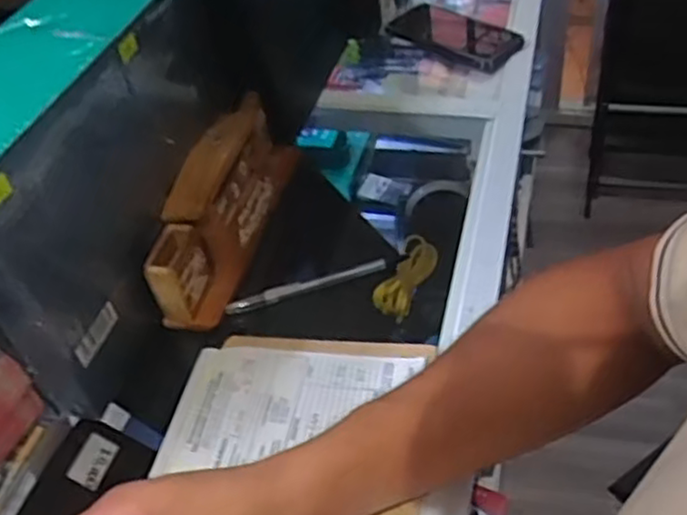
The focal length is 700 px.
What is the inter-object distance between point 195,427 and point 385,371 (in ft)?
0.436

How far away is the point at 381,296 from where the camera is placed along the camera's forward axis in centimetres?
81.5

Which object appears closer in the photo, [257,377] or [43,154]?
[43,154]

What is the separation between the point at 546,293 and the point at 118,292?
0.316 m

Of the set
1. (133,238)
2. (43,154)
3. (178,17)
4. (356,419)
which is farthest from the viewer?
(178,17)

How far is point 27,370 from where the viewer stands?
18.64 inches

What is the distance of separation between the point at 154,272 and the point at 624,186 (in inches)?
82.49

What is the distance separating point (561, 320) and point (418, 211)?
0.516m

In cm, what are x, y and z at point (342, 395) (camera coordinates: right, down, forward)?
(-0.1, 9.5, 48.2)

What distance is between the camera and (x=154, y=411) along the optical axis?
571 millimetres

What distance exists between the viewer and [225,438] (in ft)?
1.525

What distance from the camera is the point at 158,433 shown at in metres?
0.582

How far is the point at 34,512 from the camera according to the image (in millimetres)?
524

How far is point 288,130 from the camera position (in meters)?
0.809

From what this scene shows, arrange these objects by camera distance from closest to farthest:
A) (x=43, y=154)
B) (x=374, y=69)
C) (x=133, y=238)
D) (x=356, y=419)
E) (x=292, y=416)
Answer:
(x=356, y=419), (x=43, y=154), (x=292, y=416), (x=133, y=238), (x=374, y=69)

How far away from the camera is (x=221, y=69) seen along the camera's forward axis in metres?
0.739

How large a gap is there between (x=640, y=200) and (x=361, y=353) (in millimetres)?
2120

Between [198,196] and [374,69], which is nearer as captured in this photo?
[198,196]

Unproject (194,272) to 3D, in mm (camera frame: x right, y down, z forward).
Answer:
(-113, 11, 548)

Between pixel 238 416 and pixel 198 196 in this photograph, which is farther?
pixel 198 196

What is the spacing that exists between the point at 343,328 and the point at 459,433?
0.427m

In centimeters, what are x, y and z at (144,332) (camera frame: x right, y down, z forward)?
(-15.4, 5.9, 55.9)

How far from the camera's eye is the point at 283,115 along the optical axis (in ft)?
2.604
